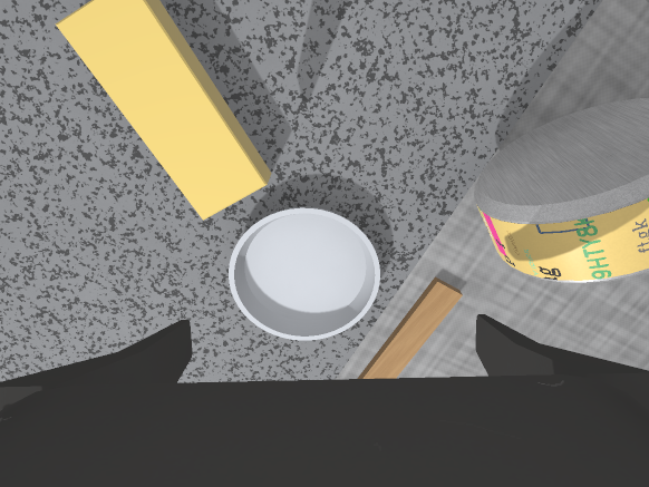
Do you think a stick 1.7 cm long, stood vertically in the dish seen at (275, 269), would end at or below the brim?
no

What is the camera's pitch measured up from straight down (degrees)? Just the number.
25

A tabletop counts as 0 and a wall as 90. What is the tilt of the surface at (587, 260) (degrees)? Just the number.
33

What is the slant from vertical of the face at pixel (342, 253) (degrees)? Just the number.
90

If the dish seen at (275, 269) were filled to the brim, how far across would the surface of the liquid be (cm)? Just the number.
6.9

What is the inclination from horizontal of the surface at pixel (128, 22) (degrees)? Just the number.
0

